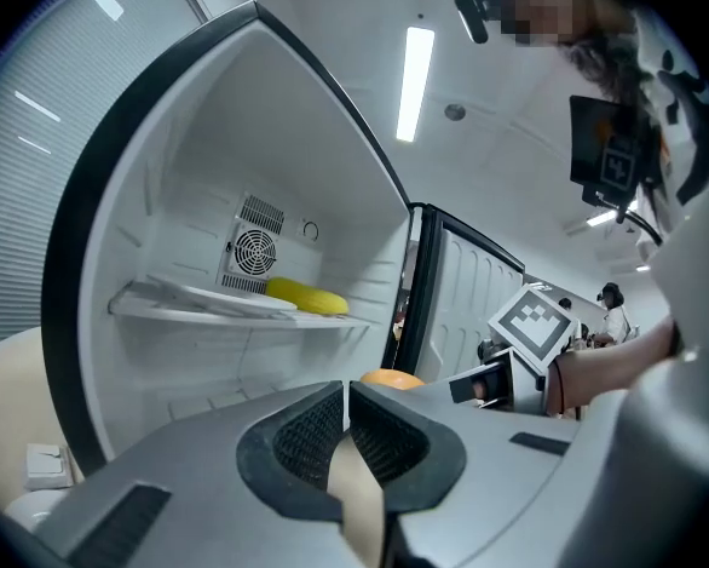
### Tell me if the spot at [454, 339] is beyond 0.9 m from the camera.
Nope.

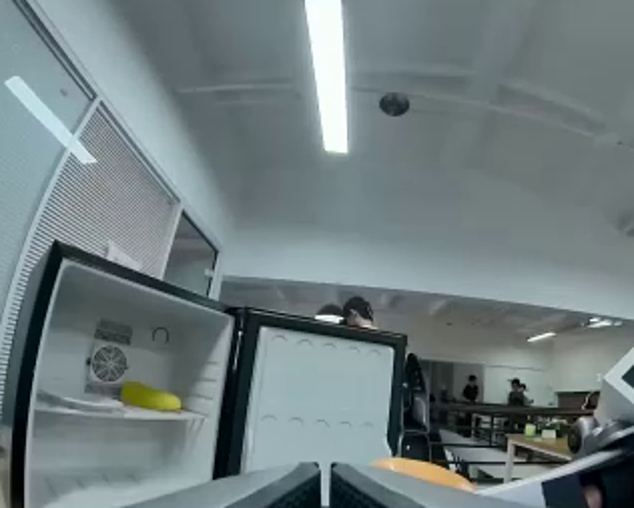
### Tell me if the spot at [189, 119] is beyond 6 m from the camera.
Nope.

